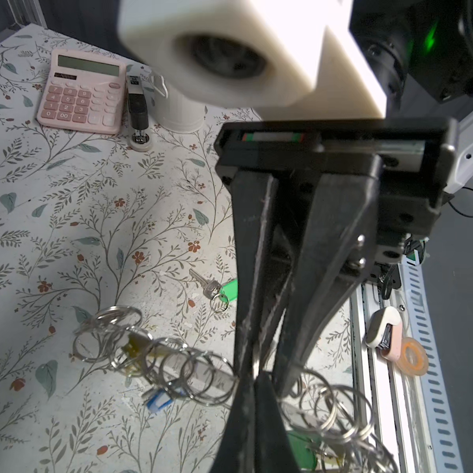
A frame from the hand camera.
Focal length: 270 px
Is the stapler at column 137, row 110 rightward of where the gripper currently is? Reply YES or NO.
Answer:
NO
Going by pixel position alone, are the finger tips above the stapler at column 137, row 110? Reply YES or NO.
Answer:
NO
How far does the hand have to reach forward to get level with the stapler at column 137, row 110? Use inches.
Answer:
approximately 15.3 in
